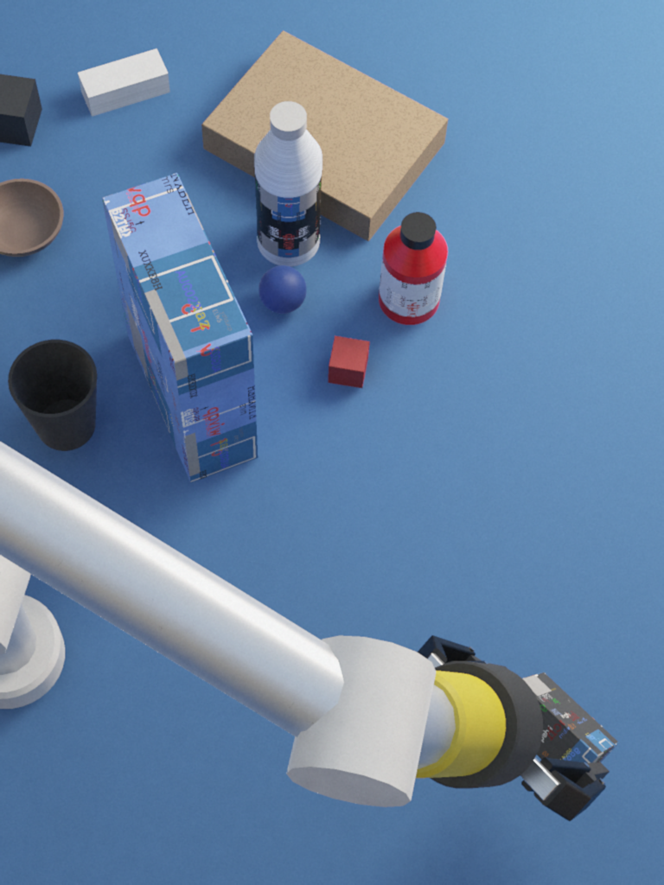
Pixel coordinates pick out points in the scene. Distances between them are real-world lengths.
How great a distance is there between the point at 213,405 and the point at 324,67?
42.4cm

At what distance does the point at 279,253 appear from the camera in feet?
4.596

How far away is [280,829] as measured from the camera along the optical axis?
1197 millimetres

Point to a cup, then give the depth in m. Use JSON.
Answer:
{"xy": [55, 391], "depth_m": 1.336}

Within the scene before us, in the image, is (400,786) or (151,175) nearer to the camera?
(400,786)

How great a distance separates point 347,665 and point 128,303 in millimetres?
551

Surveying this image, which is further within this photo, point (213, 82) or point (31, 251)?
point (213, 82)

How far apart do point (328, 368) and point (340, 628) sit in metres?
0.229

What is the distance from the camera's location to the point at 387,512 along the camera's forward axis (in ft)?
4.314

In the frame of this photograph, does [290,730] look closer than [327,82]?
Yes

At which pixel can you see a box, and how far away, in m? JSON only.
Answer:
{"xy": [184, 326], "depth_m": 1.143}

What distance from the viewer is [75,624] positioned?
1265 millimetres

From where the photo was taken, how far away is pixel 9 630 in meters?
1.098

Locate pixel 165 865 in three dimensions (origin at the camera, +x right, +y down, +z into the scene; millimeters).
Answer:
(-127, 322, 1183)

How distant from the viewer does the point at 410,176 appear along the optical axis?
4.722ft

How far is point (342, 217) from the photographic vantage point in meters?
1.424

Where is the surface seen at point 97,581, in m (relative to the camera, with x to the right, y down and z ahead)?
(-0.121, 0.072, 0.802)

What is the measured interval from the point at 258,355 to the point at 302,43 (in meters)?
0.324

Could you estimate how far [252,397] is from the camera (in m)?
1.229
